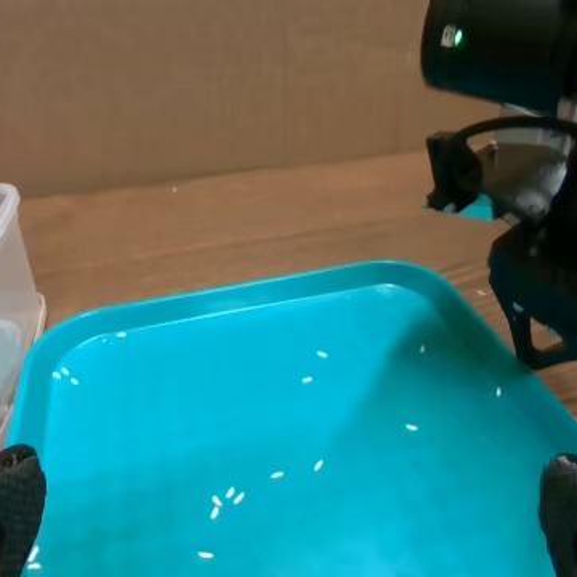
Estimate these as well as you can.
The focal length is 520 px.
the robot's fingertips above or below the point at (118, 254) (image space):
below
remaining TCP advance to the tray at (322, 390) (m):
0.192
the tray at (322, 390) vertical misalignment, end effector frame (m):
down: 0.126
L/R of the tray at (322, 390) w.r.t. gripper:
right
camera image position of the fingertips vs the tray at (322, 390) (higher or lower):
lower
